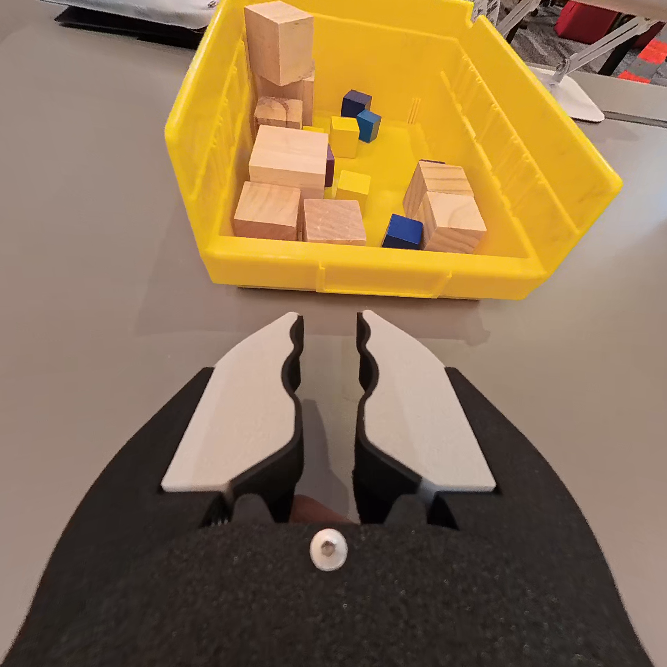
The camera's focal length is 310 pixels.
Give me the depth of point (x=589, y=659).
0.038 m

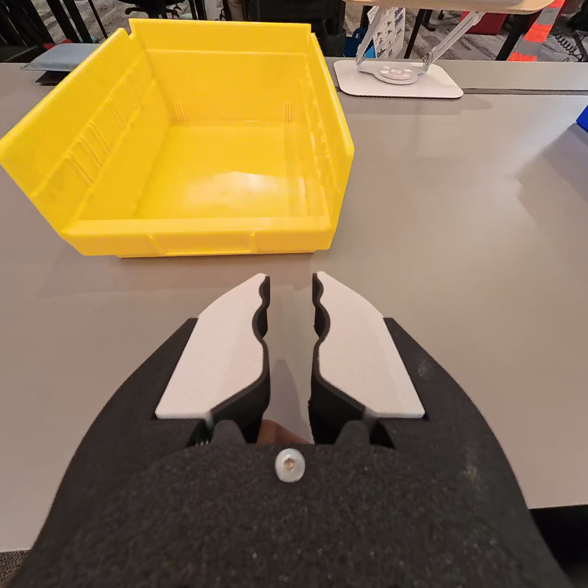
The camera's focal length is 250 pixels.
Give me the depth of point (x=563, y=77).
0.514 m

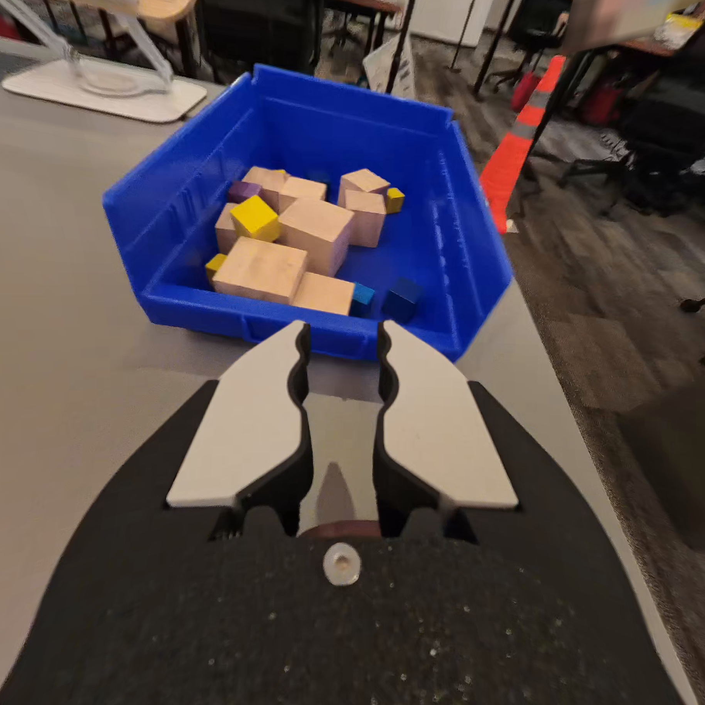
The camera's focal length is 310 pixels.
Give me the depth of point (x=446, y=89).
3.472 m

